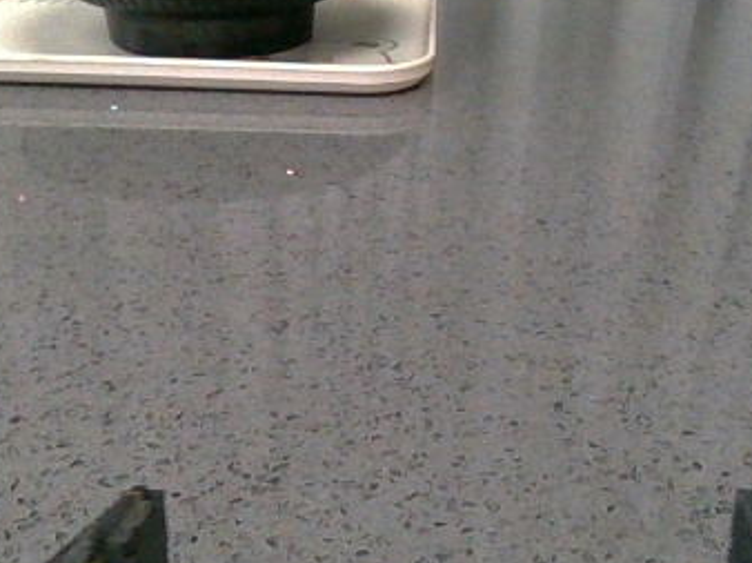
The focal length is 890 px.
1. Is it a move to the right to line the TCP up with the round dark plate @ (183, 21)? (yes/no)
no
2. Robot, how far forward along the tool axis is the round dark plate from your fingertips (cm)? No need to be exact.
roughly 37cm
